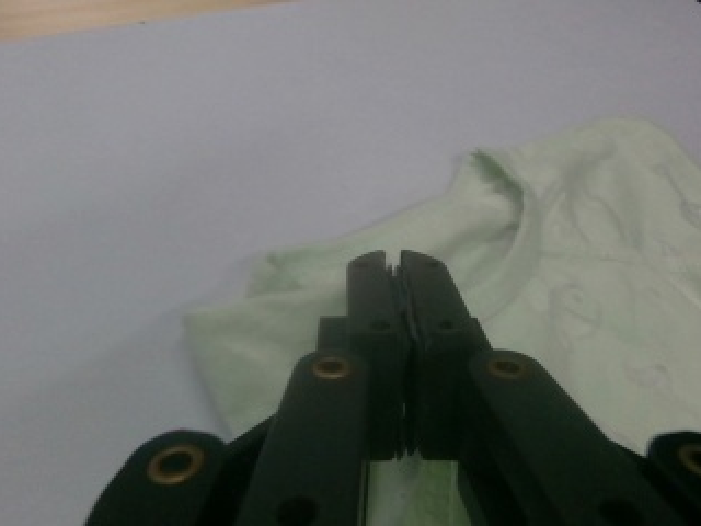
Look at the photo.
1. What's the distance to the spot at pixel (638, 288) from the camera position (millimetres)?
~175mm
2. Estimate the true distance between the spot at pixel (638, 288) and the spot at pixel (73, 246). Give it in millimetres.
~192mm
3. farther from camera: the spot at pixel (29, 165) than the spot at pixel (469, 399)?
yes
4. Depth reading at the spot at pixel (610, 176) (millimetres)?
~215mm
5. What depth does the camera see the spot at pixel (71, 441) at (millimetres)?
~111mm
6. Which one's further back, the spot at pixel (73, 246) or the spot at pixel (132, 143)?
the spot at pixel (132, 143)
